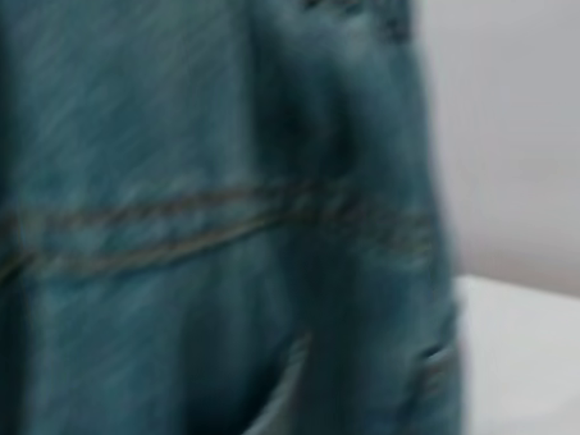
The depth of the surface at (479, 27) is 15.7 in.
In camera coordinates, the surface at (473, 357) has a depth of 15.4 in.
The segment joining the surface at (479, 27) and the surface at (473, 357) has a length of 6.6 in.
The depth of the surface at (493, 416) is 13.9 in.
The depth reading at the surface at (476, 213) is 18.5 in.
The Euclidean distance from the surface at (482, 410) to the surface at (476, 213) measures 5.7 in.
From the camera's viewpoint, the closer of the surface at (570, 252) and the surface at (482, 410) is the surface at (482, 410).
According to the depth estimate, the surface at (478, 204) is 18.4 in from the camera.
